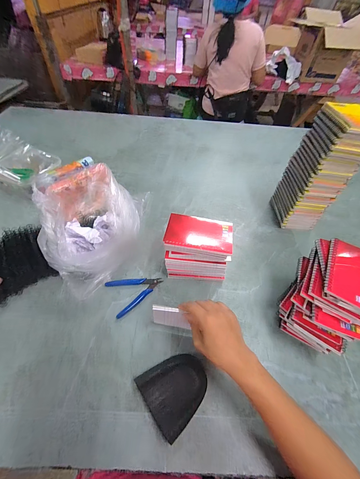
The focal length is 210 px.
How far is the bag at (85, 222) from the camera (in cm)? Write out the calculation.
Edge pixels: (86, 166), (85, 297)
Real span parallel to the image plane ≈ 32.6 cm
Span in the image = √((86 − 85)² + (297 − 166)²) = 131 px
Depth = focal length × real span / span in the image = 210 × 32.6 / 131 = 52.3 cm
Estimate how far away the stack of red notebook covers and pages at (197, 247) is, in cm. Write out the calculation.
Edge pixels: (162, 242), (232, 242)
Real span parallel to the image plane ≈ 15.7 cm
Span in the image = 232 − 162 = 70 px
Depth = focal length × real span / span in the image = 210 × 15.7 / 70 = 47.1 cm
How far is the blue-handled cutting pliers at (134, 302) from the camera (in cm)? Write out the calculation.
Edge pixels: (105, 283), (159, 283)
Real span parallel to the image plane ≈ 12.2 cm
Span in the image = 159 − 105 = 54 px
Depth = focal length × real span / span in the image = 210 × 12.2 / 54 = 47.4 cm
